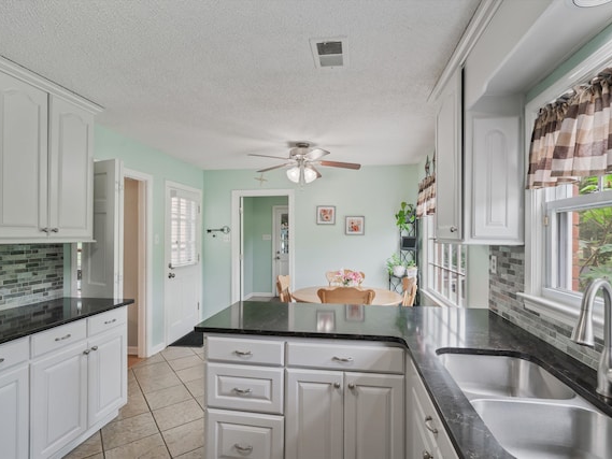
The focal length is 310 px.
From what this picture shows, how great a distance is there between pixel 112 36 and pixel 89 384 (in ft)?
7.03

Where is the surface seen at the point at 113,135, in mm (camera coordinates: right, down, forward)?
(-1885, -919, 3106)

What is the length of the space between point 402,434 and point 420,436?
30 centimetres

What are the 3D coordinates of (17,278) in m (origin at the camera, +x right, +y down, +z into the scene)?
(-2.01, 0.35, 2.23)

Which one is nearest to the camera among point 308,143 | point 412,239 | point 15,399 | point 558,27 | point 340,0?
point 558,27

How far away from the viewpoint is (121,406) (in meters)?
2.48

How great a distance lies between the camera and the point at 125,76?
6.77 feet

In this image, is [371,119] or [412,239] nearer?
[371,119]

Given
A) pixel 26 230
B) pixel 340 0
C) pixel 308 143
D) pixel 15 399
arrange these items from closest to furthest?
pixel 340 0 < pixel 15 399 < pixel 26 230 < pixel 308 143

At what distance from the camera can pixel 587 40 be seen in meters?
1.16

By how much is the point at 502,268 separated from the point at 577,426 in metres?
1.12

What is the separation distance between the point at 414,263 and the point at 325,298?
2.13m

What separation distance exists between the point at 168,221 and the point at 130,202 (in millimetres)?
472

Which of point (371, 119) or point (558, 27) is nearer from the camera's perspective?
point (558, 27)

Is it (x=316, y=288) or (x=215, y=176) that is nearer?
(x=316, y=288)

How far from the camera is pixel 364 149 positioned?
378 cm

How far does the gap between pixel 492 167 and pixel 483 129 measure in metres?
0.21

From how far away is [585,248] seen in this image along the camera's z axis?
1.35m

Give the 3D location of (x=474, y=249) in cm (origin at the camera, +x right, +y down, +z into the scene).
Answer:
(138, 17, 251)

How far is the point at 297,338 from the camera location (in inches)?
62.6

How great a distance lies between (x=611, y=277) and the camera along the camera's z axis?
3.87 feet

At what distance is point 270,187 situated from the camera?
4846mm

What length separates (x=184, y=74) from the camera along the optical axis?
2.02m
